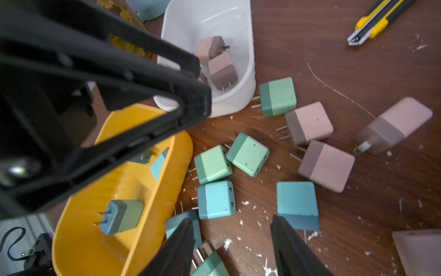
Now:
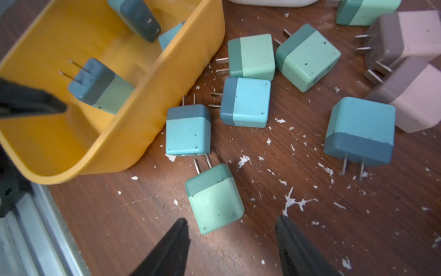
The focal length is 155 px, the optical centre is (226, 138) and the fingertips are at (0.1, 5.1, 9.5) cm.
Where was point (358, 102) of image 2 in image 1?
[287, 185]
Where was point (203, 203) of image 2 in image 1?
out of view
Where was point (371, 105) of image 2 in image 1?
[295, 186]
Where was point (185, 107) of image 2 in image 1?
[176, 217]
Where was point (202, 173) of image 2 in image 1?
[198, 268]
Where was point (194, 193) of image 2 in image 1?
out of view
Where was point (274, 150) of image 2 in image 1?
[246, 229]
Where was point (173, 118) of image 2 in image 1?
[169, 228]
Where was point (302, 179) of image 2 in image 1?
[272, 249]
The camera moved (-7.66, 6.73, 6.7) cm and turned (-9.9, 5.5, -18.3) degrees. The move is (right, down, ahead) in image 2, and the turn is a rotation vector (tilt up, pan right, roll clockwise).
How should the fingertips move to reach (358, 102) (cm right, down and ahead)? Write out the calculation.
Same point in image 1: (287, 185)
Lens distortion: small
Corrected for the turn = (287, 185) rotated by (9.9, -5.5, 18.3) degrees = (256, 170)
Shift in x = 256 - 358 = -102 px
Pixels from centre = 256 - 226 = 30 px
Depth = (focal length · move right - pixels from centre · move ahead) / shift = (155 · (-7.66) - 30 · 6.7) / (-102) = (-1187.3 - 201) / (-102) = -1388.3 / (-102) = 13.6 cm
Right of the camera ≈ 11.6 cm
Down from the camera ≈ -3.0 cm
Offset = (right, down, depth) - fingertips = (11.6, -3.0, 13.6) - (0.1, 5.1, 9.5) = (11.5, -8.1, 4.1) cm
Would closing now pinch that exact spot? no
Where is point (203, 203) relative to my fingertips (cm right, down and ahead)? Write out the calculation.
Same point in image 1: out of view, so can't triangulate
Depth ≈ 13.9 cm
Right of the camera ≈ -2.1 cm
Down from the camera ≈ 5.4 cm
Offset = (right, down, depth) - fingertips = (-2.1, 5.4, 13.9) - (0.1, 5.1, 9.5) = (-2.2, 0.3, 4.4) cm
Would closing now pinch that exact spot? no
